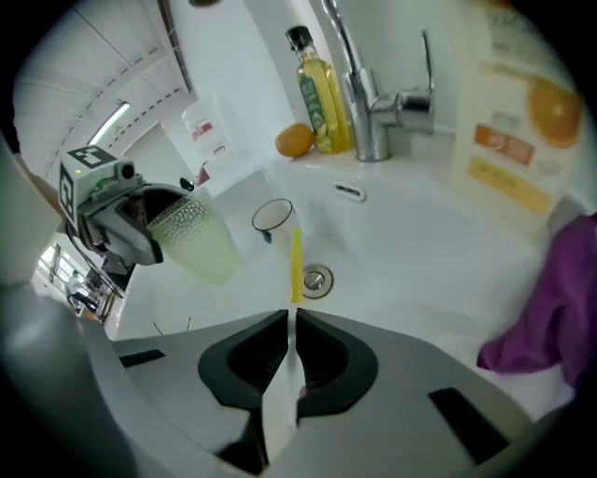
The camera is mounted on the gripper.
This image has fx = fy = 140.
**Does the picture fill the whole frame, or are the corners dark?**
The corners are dark

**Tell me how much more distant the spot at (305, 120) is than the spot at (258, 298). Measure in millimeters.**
about 81mm

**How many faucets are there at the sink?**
There is one faucet.

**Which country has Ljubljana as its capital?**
Slovenia

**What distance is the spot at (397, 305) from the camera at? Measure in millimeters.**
about 151mm

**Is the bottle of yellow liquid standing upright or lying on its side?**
Standing upright

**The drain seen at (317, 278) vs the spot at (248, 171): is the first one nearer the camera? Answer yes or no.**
yes

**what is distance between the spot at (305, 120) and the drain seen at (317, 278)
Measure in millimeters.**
about 399mm

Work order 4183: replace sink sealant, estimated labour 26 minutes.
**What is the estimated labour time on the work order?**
The estimated labour time is 26 minutes.

